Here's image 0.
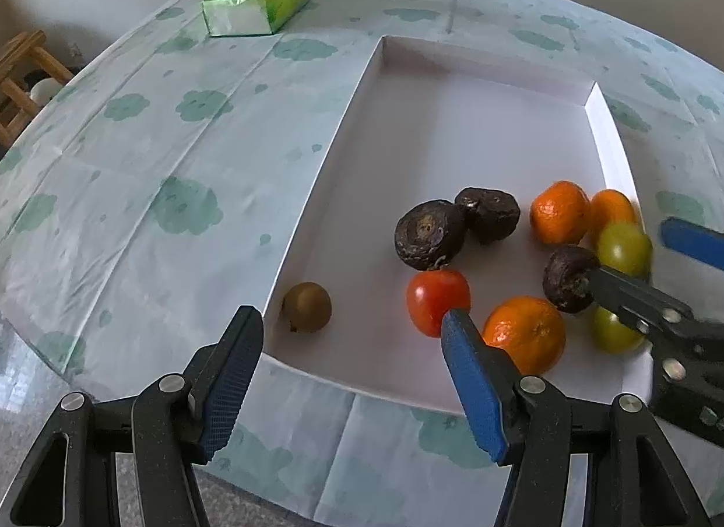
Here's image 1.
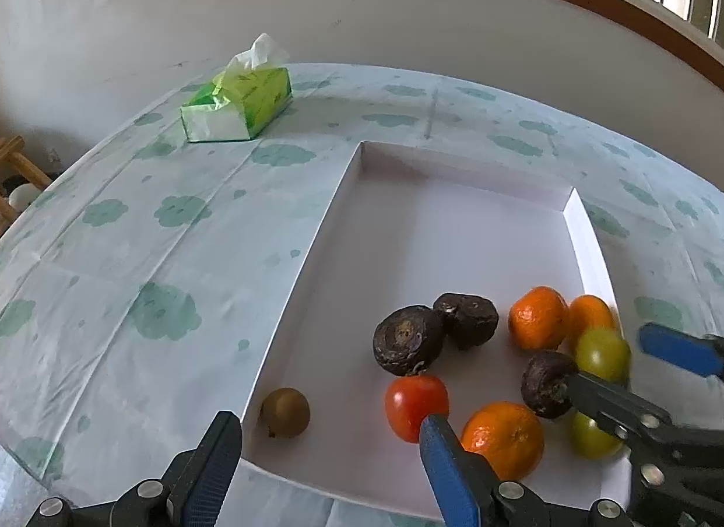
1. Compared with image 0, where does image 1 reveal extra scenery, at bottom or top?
top
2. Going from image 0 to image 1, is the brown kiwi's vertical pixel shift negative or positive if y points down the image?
positive
